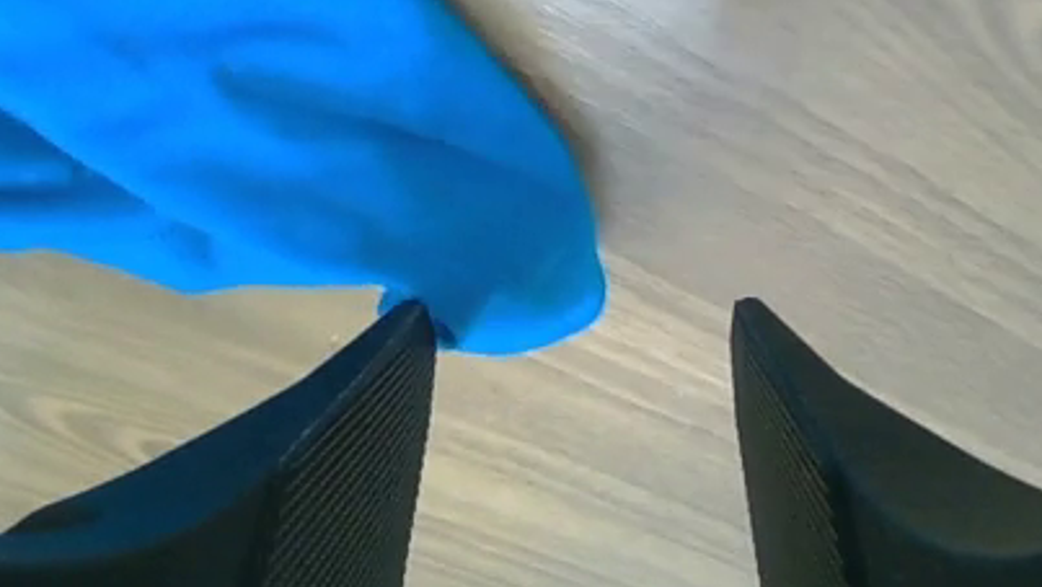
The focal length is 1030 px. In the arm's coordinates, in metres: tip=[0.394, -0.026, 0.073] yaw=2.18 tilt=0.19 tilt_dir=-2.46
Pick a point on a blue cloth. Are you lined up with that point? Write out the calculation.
Blue cloth: pixel (96, 27)
Where the gripper would land: (589, 123)
Error right in the picture: about -0.080 m
Error up in the picture: about 0.025 m
Picture right, in the arm's axes = (cos(yaw), sin(yaw)) = (cos(2.18), sin(2.18)) = (-0.572, 0.820)
Picture up, in the arm's axes = (-sin(yaw), cos(yaw)) = (-0.820, -0.572)
Move = error right * picture right + error up * picture up = -0.080 * (-0.572, 0.820) + 0.025 * (-0.820, -0.572) = (0.025, -0.080) m
New position = tip + move = (0.394, -0.026) + (0.025, -0.080) = (0.419, -0.106) m
Length of the move = sqrt(0.025^2 + (-0.080)^2) = 0.084 m
Lined up (within 0.02 m)? 0.084 >= 0.02, so no
